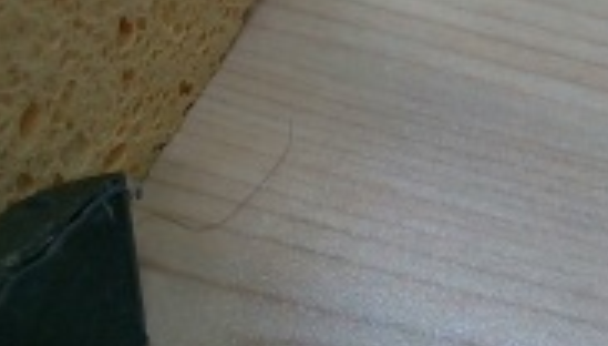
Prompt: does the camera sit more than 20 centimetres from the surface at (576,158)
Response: No.

